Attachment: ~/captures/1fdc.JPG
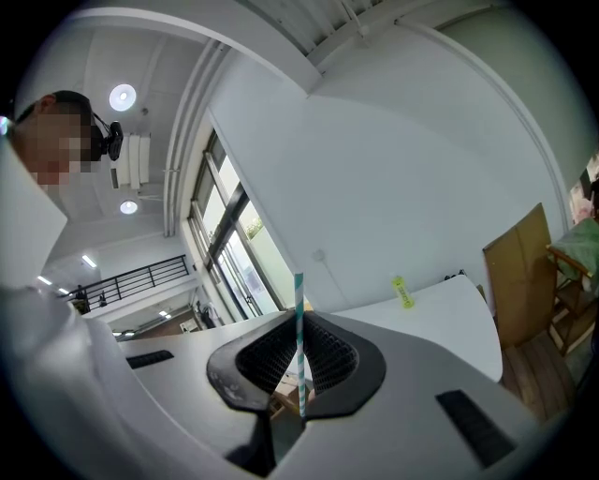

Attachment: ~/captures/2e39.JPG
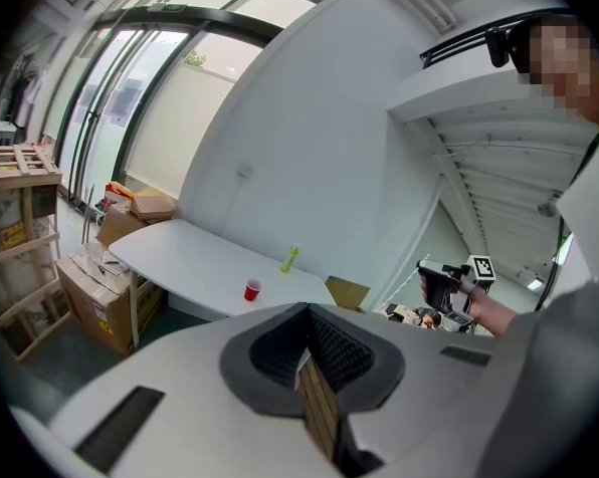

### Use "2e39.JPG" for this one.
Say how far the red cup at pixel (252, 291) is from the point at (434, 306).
around 0.61 m

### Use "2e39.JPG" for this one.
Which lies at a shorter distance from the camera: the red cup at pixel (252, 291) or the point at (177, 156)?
the red cup at pixel (252, 291)

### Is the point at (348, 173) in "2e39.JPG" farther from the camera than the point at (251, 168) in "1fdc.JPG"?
no

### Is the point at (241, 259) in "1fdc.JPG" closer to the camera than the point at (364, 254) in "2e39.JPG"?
no

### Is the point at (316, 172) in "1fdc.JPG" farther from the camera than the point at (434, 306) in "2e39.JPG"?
yes

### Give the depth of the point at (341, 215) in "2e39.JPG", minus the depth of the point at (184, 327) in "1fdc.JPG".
-2.79 m

